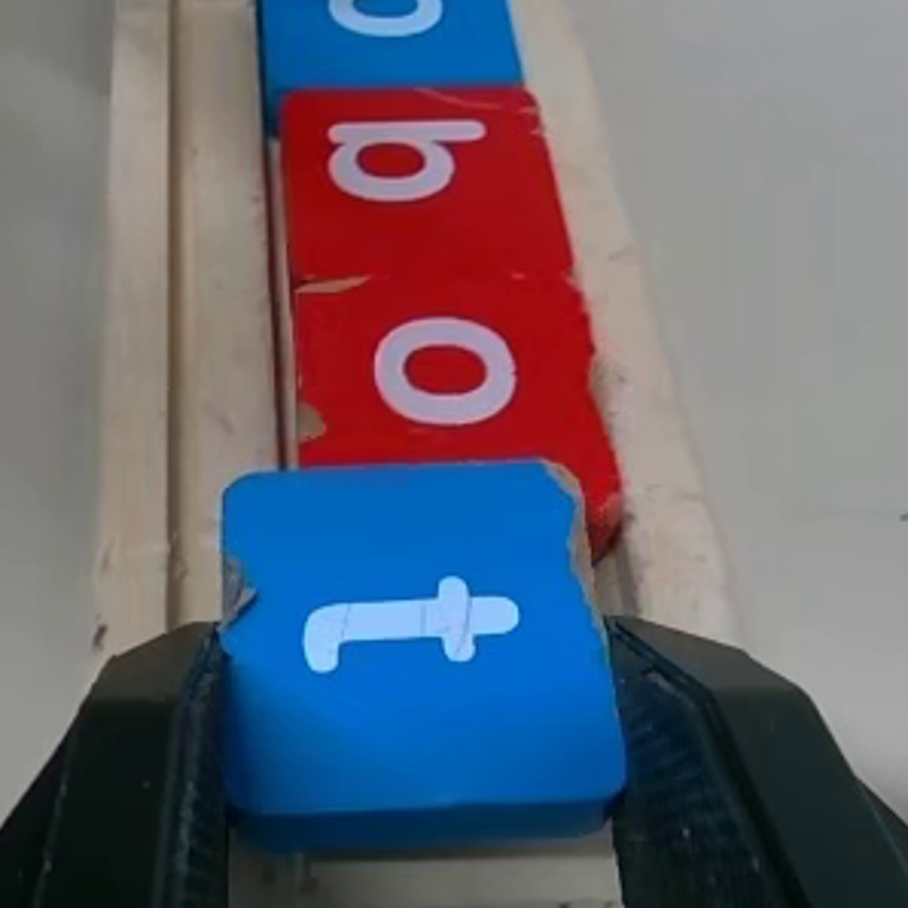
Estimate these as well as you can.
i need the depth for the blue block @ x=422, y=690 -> About 9.0 centimetres from the camera.
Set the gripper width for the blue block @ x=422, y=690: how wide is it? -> Around 2.9 centimetres, I'd say.
